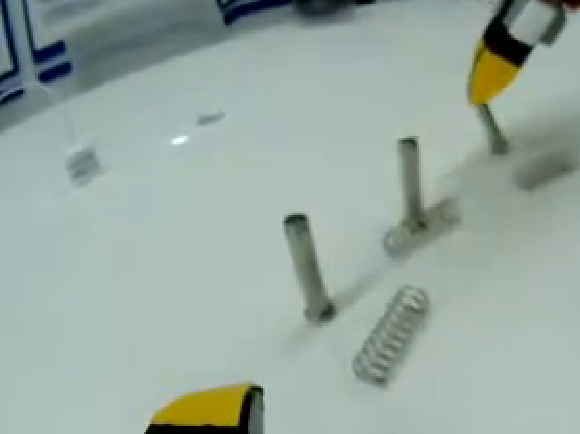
- point (330, 186) compared to point (505, 19), nearer: Point (505, 19)
- point (305, 238) compared to point (512, 71), nearer: Point (305, 238)
- point (349, 170) depth (from camera): 13.8 inches
- true distance point (305, 238) to point (368, 311): 2.2 inches
- estimated depth of point (297, 82): 23.6 inches
- measured depth of point (368, 311): 8.7 inches
